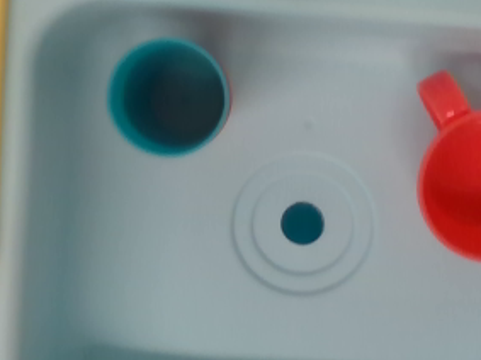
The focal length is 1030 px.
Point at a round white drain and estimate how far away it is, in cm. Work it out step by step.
Position in the image: (301, 218)
Edges: (254, 174), (353, 273)
Apparent size = √((353 - 254)² + (273 - 174)²) = 140 px
Real size ≈ 5.9 cm
Depth = focal length × real size / apparent size = 1030 × 5.9 / 140 = 43.4 cm
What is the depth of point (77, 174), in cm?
41.5
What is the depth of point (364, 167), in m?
0.43
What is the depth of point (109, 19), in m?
0.40
